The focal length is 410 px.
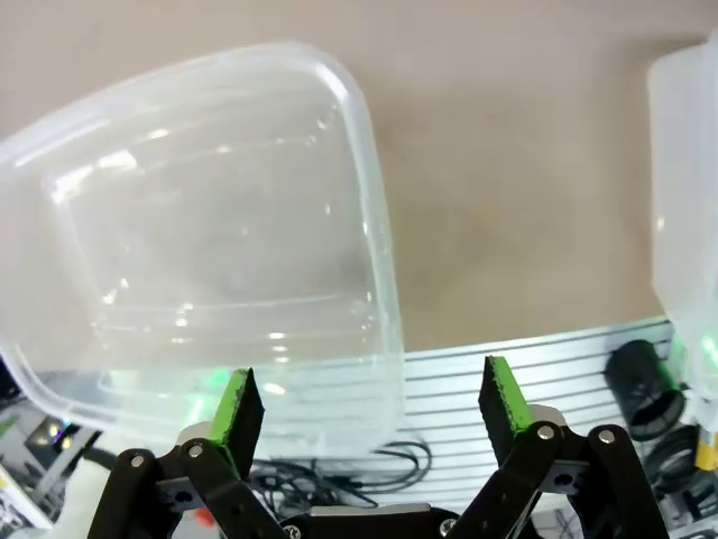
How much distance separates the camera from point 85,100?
9.55 inches

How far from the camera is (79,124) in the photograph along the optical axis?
0.825 feet

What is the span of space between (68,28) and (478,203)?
339 mm

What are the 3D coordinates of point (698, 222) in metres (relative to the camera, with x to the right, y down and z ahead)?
(0.245, -0.041, 0.219)

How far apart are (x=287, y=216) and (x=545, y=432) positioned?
0.698 ft

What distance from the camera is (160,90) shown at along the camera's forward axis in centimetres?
23.5

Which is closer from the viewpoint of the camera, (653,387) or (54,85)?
(54,85)

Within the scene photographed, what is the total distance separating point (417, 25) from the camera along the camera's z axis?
0.660 feet

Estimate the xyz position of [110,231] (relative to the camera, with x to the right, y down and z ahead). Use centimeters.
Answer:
(-20.3, -3.9, 29.0)

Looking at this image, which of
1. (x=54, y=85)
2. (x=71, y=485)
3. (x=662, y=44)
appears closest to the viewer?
(x=662, y=44)

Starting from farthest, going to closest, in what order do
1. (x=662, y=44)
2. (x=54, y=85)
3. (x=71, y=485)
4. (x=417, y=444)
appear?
(x=417, y=444) → (x=71, y=485) → (x=54, y=85) → (x=662, y=44)

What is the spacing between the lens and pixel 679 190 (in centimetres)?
21.3

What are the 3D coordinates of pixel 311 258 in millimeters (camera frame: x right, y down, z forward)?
(-32, -14, 276)

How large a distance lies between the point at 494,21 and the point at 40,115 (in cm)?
35.4

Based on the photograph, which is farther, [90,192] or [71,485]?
[71,485]

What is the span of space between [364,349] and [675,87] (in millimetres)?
294

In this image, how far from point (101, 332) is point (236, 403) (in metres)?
0.31

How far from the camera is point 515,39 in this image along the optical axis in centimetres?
19.6

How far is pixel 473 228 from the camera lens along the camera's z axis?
25.0 centimetres

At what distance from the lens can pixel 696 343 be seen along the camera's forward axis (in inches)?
10.22

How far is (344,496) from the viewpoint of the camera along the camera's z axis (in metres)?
0.60

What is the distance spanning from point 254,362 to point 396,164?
0.20 metres

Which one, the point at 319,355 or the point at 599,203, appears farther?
the point at 319,355
